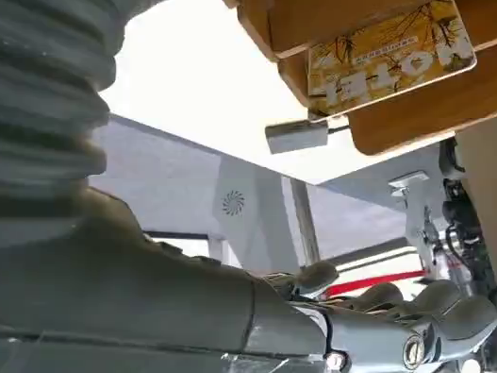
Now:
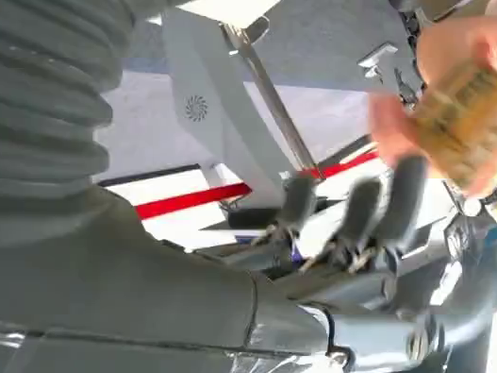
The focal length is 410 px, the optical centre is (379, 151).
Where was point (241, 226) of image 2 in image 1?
hidden
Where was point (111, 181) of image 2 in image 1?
hidden
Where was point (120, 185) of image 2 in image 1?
hidden
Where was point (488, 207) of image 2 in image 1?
out of view
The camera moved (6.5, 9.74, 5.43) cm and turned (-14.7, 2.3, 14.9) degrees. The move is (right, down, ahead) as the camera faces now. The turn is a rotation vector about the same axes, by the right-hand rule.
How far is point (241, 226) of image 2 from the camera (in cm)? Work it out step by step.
In image 1: hidden, so can't triangulate
Depth by eye: about 134.7 cm
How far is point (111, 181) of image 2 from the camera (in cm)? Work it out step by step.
In image 1: hidden, so can't triangulate
Depth by eye: about 294.2 cm
